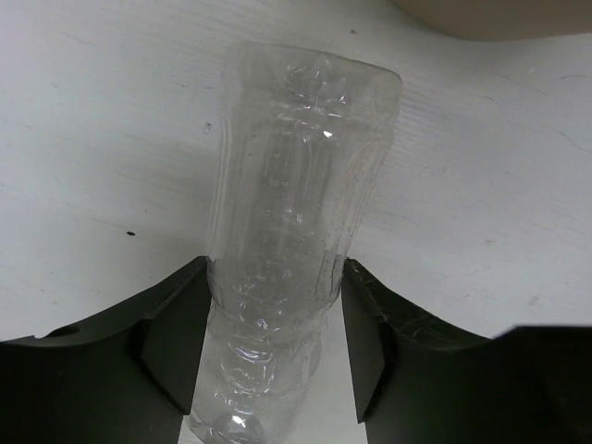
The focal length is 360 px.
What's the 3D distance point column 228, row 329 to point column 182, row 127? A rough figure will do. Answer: 10 cm
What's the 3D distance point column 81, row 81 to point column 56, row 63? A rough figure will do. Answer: 1 cm
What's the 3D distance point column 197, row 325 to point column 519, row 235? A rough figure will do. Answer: 17 cm
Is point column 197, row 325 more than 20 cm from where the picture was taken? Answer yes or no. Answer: No
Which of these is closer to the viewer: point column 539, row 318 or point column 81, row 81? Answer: Point column 81, row 81
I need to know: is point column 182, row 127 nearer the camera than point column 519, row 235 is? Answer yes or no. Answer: Yes
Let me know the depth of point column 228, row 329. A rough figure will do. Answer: 17 cm
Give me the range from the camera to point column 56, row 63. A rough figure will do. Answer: 15 cm
